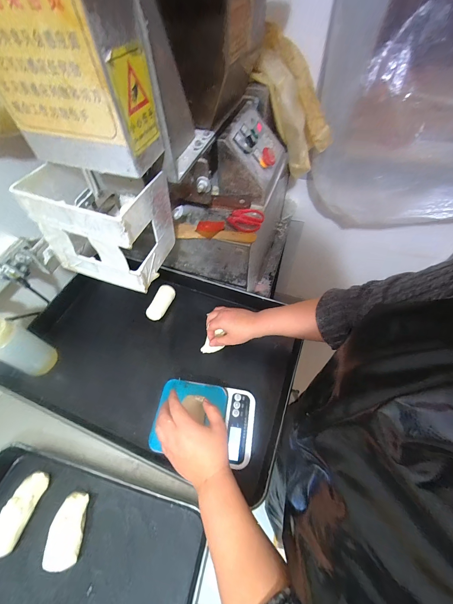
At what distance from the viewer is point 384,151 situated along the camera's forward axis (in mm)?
731

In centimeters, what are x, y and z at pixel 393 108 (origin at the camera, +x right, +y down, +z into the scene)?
(44.4, -51.4, 66.3)

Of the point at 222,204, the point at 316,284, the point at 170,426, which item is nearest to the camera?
the point at 170,426

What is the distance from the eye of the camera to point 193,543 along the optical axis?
1.291ft

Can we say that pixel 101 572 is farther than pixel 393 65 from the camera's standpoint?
No

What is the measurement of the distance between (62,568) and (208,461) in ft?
0.963

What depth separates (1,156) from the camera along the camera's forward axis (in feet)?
1.506

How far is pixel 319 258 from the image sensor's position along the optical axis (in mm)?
1277

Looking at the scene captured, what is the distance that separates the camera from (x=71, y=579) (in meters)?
0.377

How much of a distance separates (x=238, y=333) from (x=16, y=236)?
1.661ft

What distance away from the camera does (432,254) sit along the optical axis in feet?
3.504

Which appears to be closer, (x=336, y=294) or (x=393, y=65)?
(x=336, y=294)

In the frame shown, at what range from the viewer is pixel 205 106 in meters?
0.459

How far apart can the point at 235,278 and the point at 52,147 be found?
1.334 feet

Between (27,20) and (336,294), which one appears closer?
(27,20)

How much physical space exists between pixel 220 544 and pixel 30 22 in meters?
0.548

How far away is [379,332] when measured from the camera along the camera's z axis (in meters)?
0.274

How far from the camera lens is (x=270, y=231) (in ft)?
3.317

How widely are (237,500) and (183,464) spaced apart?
0.282ft

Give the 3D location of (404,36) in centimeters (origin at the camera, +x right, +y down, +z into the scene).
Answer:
(42.1, -62.8, 58.9)

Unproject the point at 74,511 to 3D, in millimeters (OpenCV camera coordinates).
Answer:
(-246, 339, 401)

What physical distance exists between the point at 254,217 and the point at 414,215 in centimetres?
57.4

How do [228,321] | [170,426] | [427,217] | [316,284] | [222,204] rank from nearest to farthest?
[170,426] < [228,321] < [222,204] < [427,217] < [316,284]
